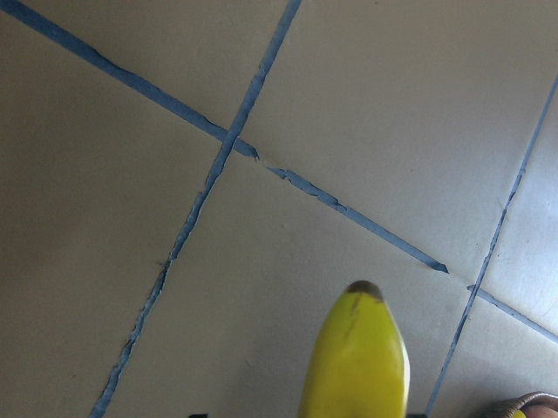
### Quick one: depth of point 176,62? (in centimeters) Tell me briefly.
Looking through the camera, point 176,62 is about 29.3 cm away.

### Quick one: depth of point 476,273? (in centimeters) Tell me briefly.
Looking through the camera, point 476,273 is about 52.6 cm away.

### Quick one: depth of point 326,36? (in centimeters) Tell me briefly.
Looking through the camera, point 326,36 is about 35.7 cm away.

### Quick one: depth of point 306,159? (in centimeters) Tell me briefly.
Looking through the camera, point 306,159 is about 36.4 cm away.

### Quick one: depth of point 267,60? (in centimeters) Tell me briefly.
Looking through the camera, point 267,60 is about 33.0 cm away.

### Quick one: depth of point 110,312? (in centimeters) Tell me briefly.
Looking through the camera, point 110,312 is about 29.2 cm away.

